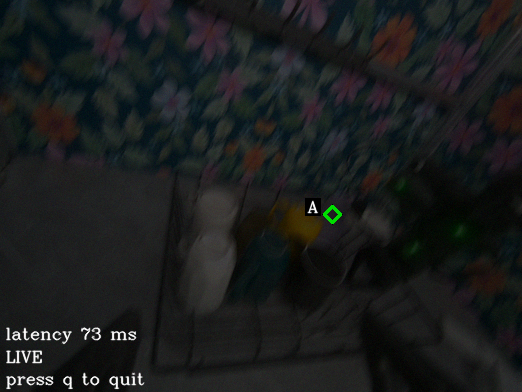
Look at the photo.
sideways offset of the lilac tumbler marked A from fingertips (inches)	right 7
